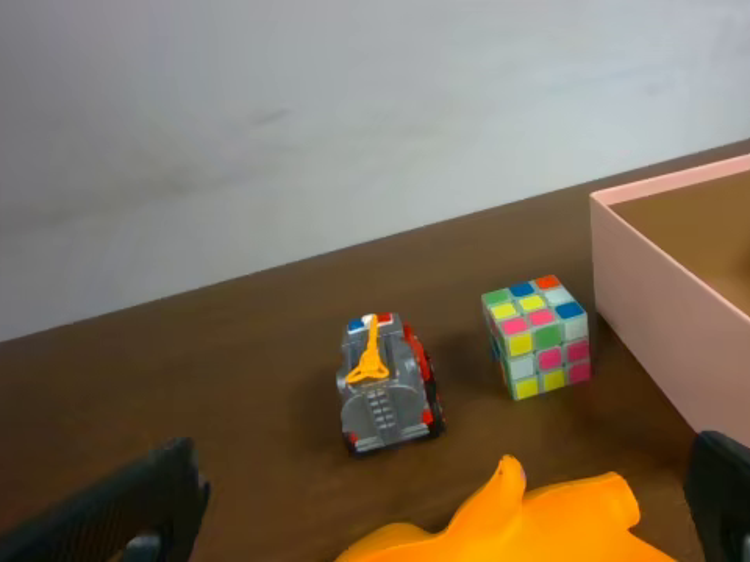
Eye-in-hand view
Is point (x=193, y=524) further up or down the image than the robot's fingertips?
down
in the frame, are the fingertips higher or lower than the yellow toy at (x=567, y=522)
higher
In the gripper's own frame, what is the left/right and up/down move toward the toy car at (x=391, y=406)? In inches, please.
left by 1.3, down by 4.9
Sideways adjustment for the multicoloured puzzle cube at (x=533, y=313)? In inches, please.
right by 2.2
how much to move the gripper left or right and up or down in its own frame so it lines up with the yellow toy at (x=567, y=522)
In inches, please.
right by 2.0, down by 4.4
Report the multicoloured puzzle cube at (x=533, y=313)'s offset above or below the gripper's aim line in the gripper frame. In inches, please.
down by 3.7
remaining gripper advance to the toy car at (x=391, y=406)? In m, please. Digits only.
0.163
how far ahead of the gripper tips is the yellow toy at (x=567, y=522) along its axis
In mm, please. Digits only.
75
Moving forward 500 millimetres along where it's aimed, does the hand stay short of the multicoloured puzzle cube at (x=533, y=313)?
no
